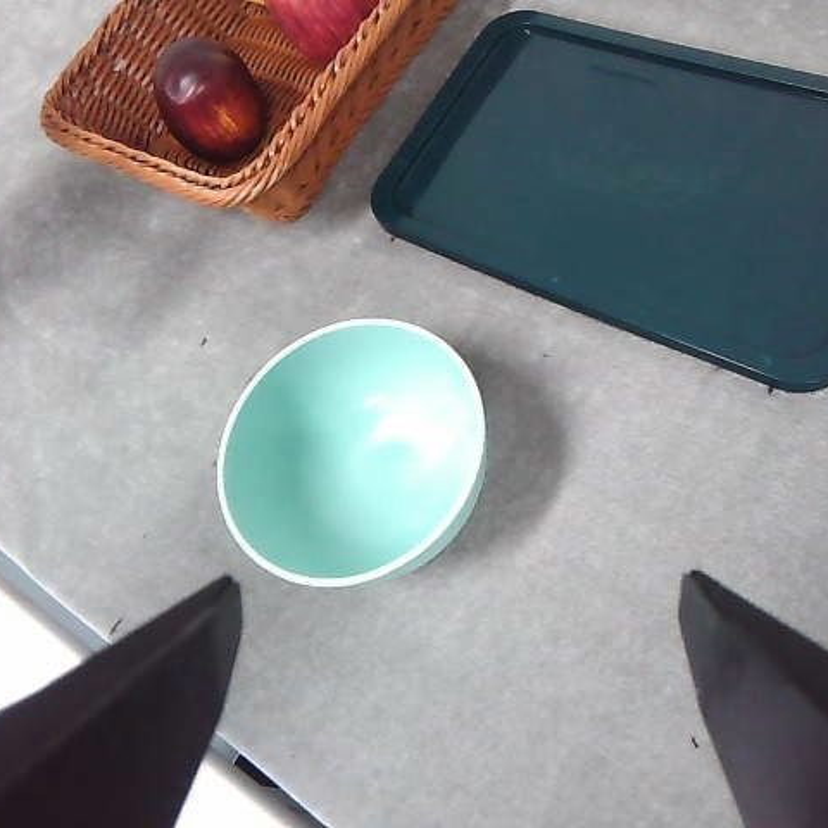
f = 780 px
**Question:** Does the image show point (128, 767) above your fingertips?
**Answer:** No

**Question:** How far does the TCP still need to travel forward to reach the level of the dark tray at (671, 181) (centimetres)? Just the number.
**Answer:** 30.7

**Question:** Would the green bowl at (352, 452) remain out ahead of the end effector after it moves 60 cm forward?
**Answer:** No

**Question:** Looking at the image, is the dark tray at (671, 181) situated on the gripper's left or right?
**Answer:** right

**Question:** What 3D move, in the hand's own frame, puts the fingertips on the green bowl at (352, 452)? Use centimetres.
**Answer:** left 5.3, then down 8.5, then forward 24.5

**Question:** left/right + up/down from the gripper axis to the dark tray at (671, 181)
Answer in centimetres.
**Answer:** right 10.7, then up 3.8

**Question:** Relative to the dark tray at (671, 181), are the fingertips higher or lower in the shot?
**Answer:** Lower

